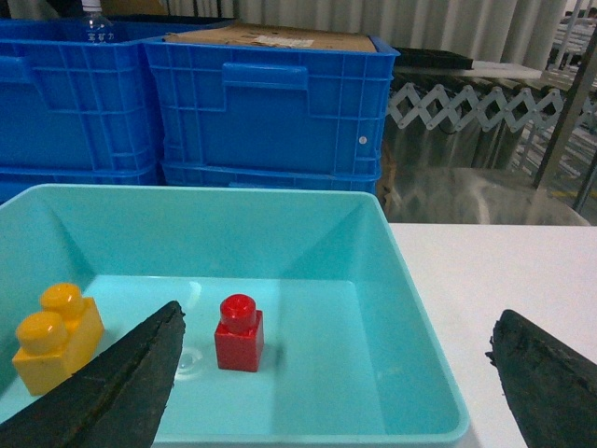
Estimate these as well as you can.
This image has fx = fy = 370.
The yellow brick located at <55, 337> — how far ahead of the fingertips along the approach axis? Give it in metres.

0.099

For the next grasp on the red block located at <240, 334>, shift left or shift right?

left

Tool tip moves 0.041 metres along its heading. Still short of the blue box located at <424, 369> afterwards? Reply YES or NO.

YES

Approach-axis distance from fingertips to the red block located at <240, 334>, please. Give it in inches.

4.7

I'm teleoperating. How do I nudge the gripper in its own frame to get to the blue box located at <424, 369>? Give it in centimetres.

right by 5.2, down by 8.6, forward by 5.5

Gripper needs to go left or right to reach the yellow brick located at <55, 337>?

left

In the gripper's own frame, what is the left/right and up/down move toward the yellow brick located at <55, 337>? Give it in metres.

left by 0.175, down by 0.113

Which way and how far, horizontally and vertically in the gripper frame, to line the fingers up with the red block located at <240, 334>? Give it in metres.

left by 0.057, down by 0.128

